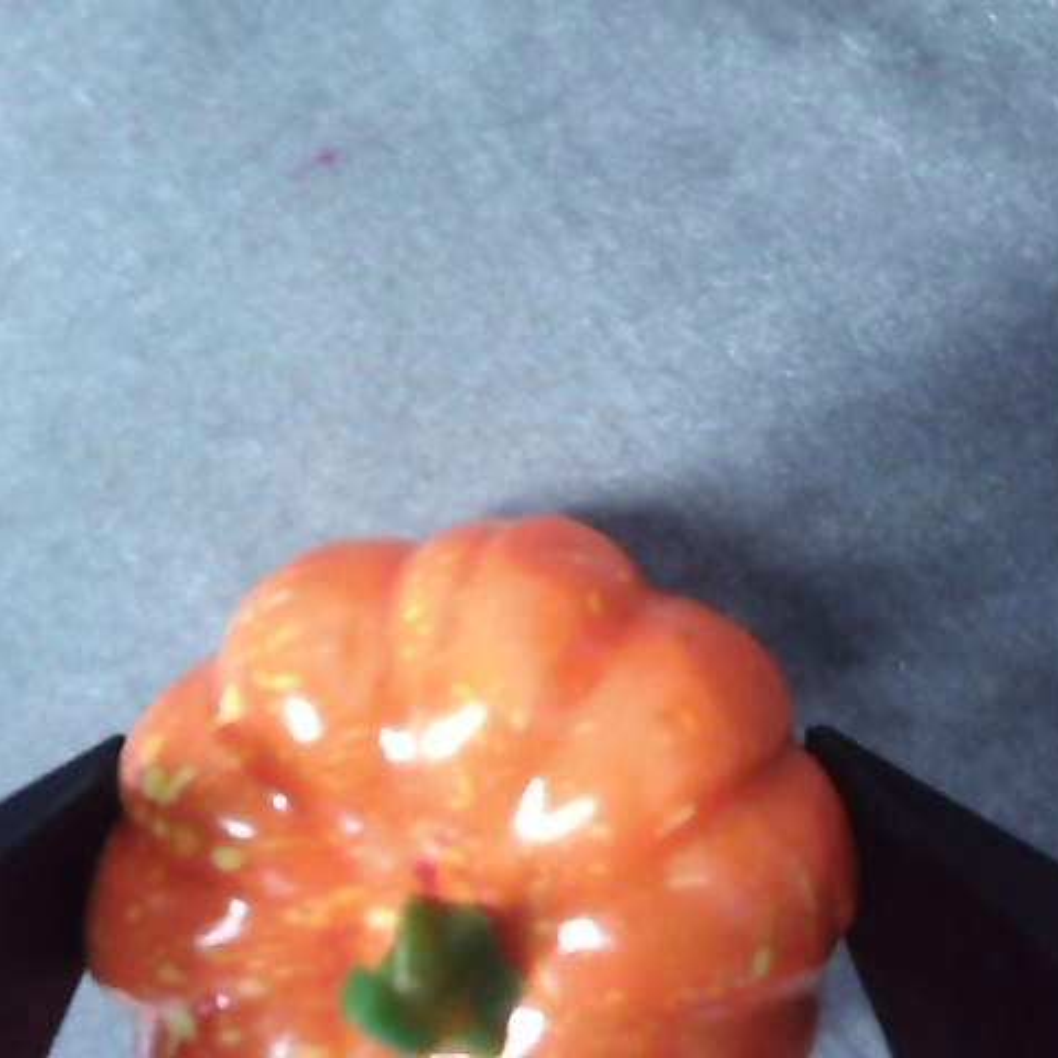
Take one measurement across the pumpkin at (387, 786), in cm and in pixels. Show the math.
True size ≈ 6.6 cm
Endpoints: (122, 786), (829, 786)
Apparent size = 829 − 122 = 707 px
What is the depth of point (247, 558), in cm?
14.3
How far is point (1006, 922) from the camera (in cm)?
8.1
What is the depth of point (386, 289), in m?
0.140
